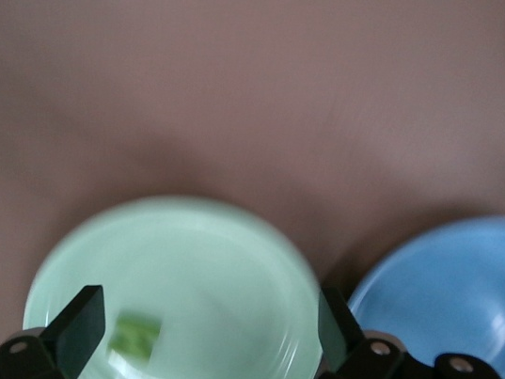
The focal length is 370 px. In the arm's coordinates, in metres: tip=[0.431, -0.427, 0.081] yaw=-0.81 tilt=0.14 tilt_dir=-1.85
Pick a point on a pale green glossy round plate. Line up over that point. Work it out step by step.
Pale green glossy round plate: pixel (211, 294)
Where the gripper would land: (209, 236)
Offset right in the image ≈ -0.001 m
Offset up in the image ≈ -0.045 m
Image right, in the arm's axes = (cos(yaw), sin(yaw)) = (cos(-0.81), sin(-0.81)) = (0.689, -0.724)
Image up, in the arm's axes = (-sin(yaw), cos(yaw)) = (0.724, 0.689)
Move = offset right × image right + offset up × image up = -0.001 × (0.689, -0.724) + (-0.045) × (0.724, 0.689) = (-0.033, -0.030) m
Target = tip + move = (0.431, -0.427) + (-0.033, -0.030) = (0.398, -0.457) m
Distance to move = √((-0.033)² + (-0.030)²) = 0.045 m
Already lined up (within 0.02 m)? 0.045 ≥ 0.02, so no
